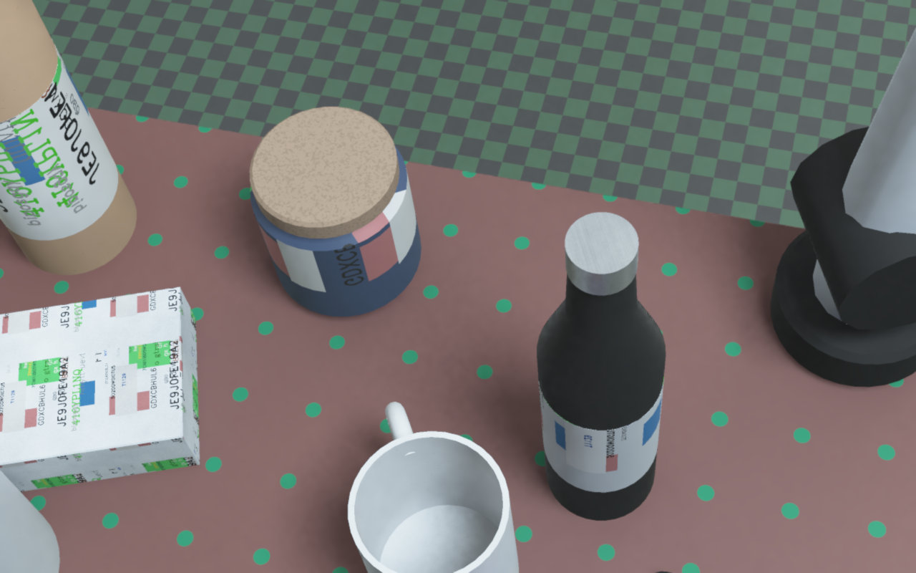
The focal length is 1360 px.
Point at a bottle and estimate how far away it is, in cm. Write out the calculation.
Location: (600, 376)
Edges: (537, 366), (664, 366)
Size in the image = 664 − 537 = 127 px
True size ≈ 5.8 cm
Depth = focal length × true size / size in the image = 1360 × 5.8 / 127 = 62.1 cm
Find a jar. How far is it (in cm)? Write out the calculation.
Location: (335, 210)
Edges: (306, 110), (365, 312)
Size in the image = √((365 − 306)² + (312 − 110)²) = 210 px
True size ≈ 12.4 cm
Depth = focal length × true size / size in the image = 1360 × 12.4 / 210 = 80.3 cm
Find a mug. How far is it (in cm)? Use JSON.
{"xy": [431, 506], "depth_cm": 74.5}
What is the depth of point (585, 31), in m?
1.721
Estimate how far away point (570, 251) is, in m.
0.555
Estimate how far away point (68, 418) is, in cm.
75.5
